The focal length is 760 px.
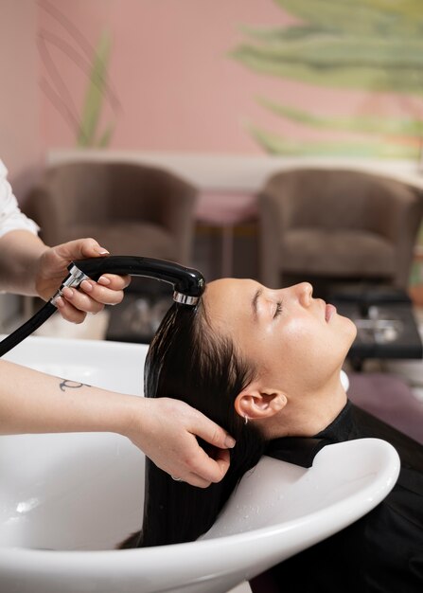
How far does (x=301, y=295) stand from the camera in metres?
1.28

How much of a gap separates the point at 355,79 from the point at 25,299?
2505 millimetres

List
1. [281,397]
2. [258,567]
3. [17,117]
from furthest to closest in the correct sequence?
[17,117], [281,397], [258,567]

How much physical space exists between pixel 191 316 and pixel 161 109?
11.8 feet

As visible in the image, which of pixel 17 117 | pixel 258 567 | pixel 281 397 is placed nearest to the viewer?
pixel 258 567

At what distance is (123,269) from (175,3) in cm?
371

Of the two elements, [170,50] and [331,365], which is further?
[170,50]

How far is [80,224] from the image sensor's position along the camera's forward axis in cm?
434

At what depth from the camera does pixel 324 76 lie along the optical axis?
459 centimetres

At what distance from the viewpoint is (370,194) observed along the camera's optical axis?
14.7 feet

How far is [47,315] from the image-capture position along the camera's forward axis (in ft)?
3.72

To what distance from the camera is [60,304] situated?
1162mm

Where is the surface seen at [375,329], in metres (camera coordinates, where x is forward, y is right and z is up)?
(3.22, 0.69, -0.14)

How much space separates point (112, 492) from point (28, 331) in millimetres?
456

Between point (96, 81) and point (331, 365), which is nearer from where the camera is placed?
point (331, 365)

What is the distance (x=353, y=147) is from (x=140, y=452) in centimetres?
361

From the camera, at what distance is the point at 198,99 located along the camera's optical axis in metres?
4.60

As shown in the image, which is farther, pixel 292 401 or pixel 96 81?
pixel 96 81

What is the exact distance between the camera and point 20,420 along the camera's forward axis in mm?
1037

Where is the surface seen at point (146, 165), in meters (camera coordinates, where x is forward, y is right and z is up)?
(4.51, -0.39, 0.78)

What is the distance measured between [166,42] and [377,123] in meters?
1.37

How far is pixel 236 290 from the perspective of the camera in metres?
1.27

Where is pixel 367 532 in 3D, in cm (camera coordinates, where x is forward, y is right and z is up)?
(113, 23, -35)
